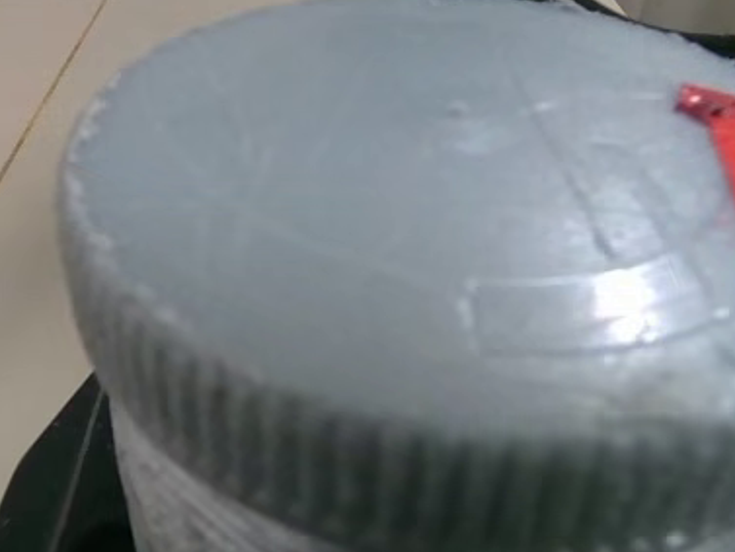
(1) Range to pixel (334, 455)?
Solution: Approx. 5.1 cm
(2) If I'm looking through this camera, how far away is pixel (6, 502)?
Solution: Approx. 6.1 cm
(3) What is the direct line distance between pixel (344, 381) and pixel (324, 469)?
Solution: Approx. 0.7 cm
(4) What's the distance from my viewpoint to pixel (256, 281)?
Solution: Approx. 5.5 cm
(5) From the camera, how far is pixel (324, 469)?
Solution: Approx. 5.2 cm
